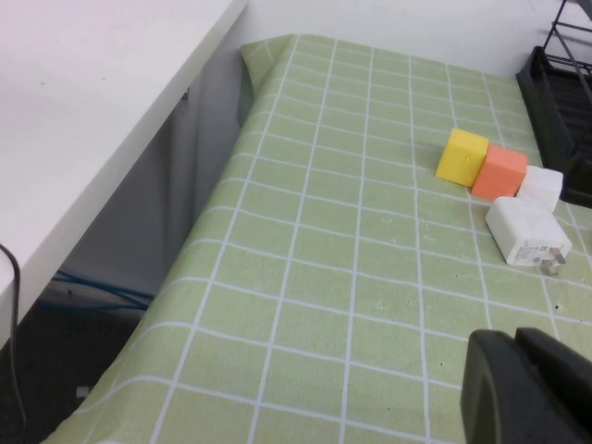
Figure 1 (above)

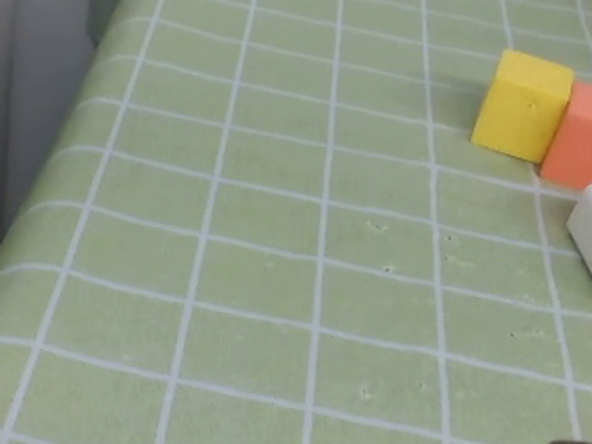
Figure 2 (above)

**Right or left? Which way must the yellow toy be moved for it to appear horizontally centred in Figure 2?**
left

